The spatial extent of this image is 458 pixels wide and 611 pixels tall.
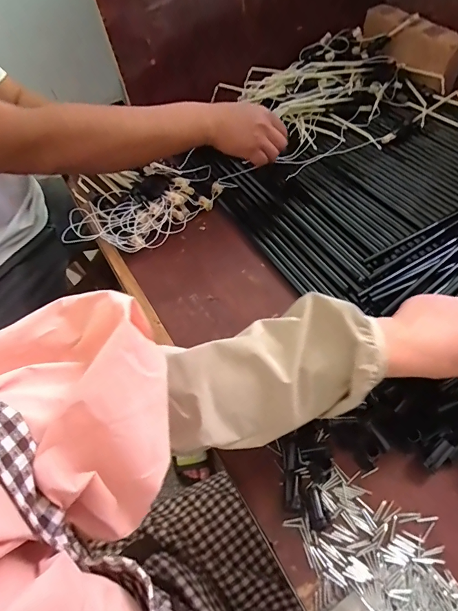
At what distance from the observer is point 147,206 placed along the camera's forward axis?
1.973ft

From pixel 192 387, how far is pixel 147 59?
634 millimetres

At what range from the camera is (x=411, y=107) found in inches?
27.97

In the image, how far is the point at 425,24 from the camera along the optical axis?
729 mm

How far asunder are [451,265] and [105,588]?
476 mm

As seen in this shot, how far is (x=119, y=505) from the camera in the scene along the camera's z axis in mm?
250

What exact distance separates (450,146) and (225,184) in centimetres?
41.5

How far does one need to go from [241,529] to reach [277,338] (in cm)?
32.0

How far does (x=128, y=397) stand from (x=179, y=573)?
28.7 centimetres

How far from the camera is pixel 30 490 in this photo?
0.215 meters

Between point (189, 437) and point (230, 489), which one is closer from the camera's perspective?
point (189, 437)

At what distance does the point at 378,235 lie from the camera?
59.2 cm

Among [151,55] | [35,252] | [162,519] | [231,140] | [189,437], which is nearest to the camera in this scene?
[189,437]

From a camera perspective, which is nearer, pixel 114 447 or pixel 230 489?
pixel 114 447

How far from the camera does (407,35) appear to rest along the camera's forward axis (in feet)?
2.481

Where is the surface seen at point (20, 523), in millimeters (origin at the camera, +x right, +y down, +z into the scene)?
(-105, 110, 198)

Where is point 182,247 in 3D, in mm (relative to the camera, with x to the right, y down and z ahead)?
(-76, -95, 622)

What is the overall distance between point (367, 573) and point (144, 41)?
813 millimetres

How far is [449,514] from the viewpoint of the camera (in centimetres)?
36.6

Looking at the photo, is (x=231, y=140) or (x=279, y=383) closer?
(x=279, y=383)

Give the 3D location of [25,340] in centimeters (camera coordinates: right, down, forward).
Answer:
(-14.7, 2.6, 28.3)

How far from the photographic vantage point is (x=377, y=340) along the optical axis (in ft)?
0.981

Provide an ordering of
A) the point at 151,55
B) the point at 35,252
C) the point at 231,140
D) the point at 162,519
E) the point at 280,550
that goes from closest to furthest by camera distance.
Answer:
the point at 280,550 → the point at 162,519 → the point at 231,140 → the point at 151,55 → the point at 35,252
